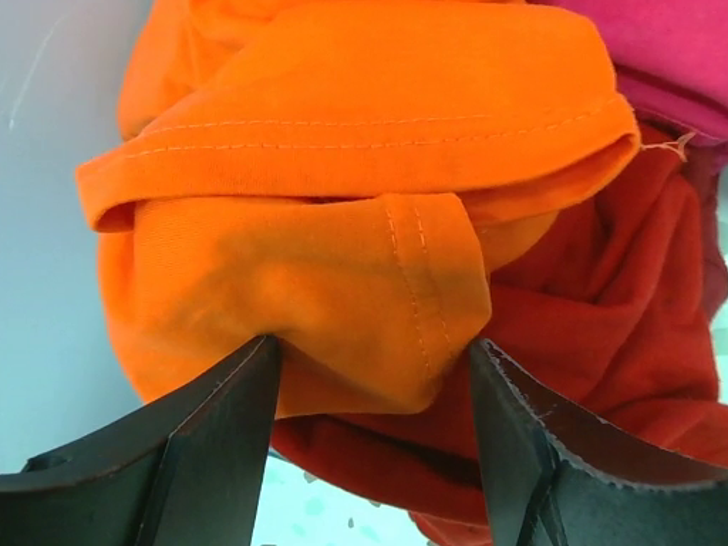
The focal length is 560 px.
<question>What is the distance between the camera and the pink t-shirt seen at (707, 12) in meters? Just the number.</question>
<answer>0.156</answer>
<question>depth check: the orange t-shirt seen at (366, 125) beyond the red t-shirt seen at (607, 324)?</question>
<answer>No</answer>
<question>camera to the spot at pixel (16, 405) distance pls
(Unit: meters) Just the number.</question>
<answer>0.372</answer>
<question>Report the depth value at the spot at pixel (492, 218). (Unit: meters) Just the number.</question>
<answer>0.125</answer>
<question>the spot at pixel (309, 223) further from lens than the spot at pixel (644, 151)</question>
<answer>No</answer>
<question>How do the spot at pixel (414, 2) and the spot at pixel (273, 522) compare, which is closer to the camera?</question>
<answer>spot at pixel (414, 2)</answer>
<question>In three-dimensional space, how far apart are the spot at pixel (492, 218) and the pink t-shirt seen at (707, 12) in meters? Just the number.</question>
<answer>0.103</answer>
